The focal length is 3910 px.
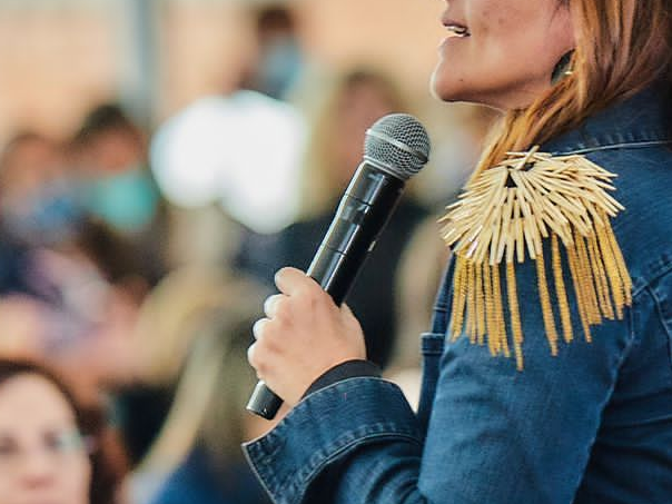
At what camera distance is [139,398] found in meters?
9.42

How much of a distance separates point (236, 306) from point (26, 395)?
2.82 meters

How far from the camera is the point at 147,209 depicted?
1180cm

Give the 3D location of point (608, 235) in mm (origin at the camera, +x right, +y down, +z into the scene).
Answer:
(189, -12, 2718)

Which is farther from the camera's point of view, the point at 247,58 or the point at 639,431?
the point at 247,58

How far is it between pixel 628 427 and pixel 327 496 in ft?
0.75

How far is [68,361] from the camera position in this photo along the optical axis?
951cm

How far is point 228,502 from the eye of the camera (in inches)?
284

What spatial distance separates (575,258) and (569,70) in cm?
20

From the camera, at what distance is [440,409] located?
2.73m

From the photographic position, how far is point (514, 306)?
2.69 meters

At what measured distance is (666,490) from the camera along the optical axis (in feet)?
8.96

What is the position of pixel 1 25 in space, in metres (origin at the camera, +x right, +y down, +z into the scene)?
(-1.53, -1.04, 17.92)

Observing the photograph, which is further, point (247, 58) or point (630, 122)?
point (247, 58)

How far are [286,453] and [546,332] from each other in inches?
9.7

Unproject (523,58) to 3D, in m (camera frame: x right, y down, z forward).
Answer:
(0.14, -0.14, 2.85)

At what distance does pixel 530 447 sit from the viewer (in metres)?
2.62

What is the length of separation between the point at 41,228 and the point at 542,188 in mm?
8444

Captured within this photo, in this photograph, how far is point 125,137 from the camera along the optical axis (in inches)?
462

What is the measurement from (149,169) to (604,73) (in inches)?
359
